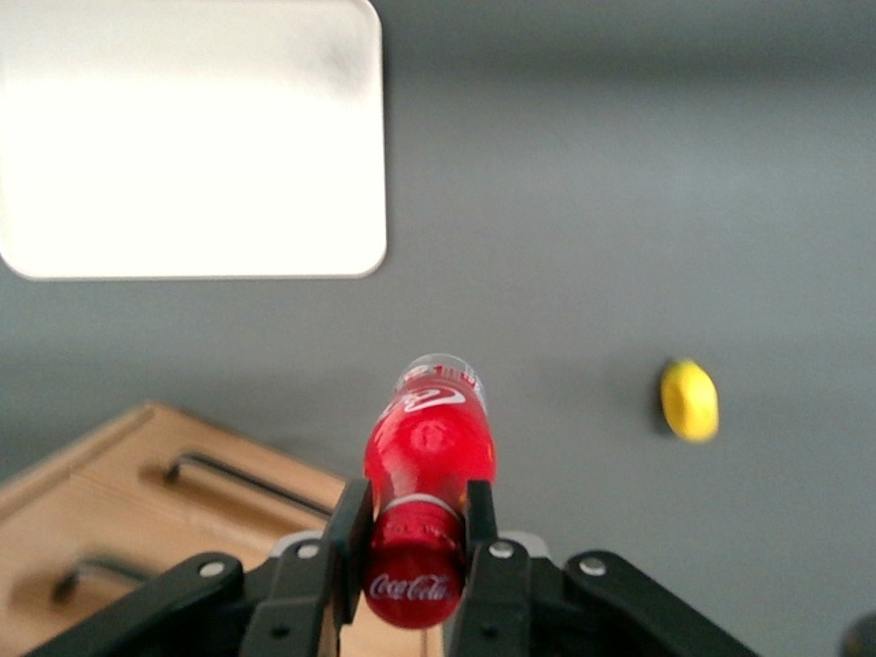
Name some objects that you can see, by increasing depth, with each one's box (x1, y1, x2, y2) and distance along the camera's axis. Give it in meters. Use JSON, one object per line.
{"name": "wooden drawer box", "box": [0, 404, 442, 657], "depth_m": 0.414}
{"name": "white rectangular tray", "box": [0, 0, 386, 278], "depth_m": 0.507}
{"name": "yellow lemon", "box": [660, 360, 719, 442], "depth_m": 0.551}

